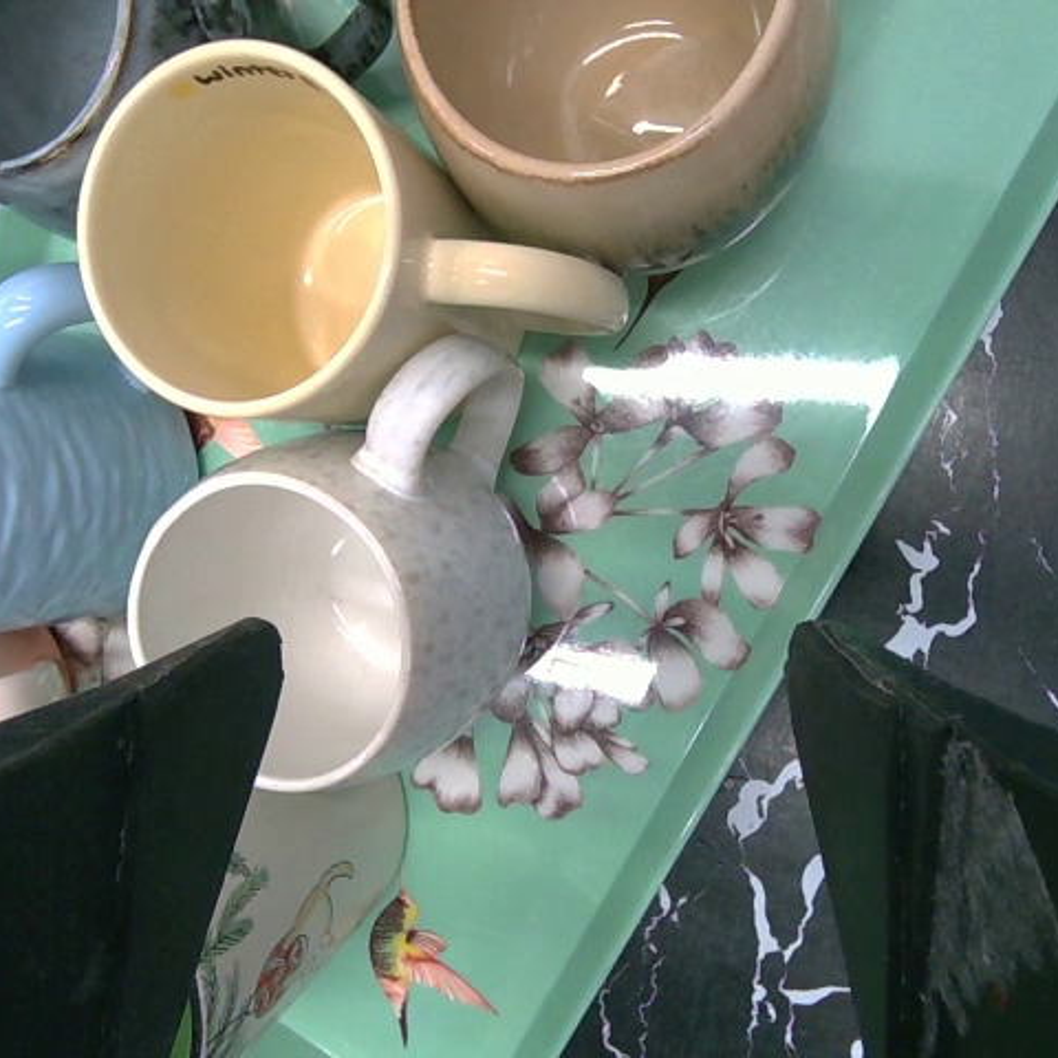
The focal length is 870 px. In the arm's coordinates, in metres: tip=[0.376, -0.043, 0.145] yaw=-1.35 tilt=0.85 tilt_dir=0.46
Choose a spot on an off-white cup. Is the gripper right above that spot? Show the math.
Off-white cup: at (314, 607)
Going straight down, the gripper lands at: (647, 566)
Error right in the picture ~ -0.104 m
Error up in the picture ~ -0.013 m
Picture right, in the arm's axes = (cos(yaw), sin(yaw)) = (cos(-1.35), sin(-1.35)) = (0.219, -0.976)
Picture up, in the arm's axes = (-sin(yaw), cos(yaw)) = (0.976, 0.219)
Move = error right * picture right + error up * picture up = -0.104 * (0.219, -0.976) + (-0.013) * (0.976, 0.219) = (-0.035, 0.099) m
Goal = tip + move = (0.376, -0.043) + (-0.035, 0.099) = (0.341, 0.056) m
Distance to move = sqrt((-0.035)**2 + 0.099**2) = 0.105 m
Lined up (within 0.02 m)? 0.105 >= 0.02, so no
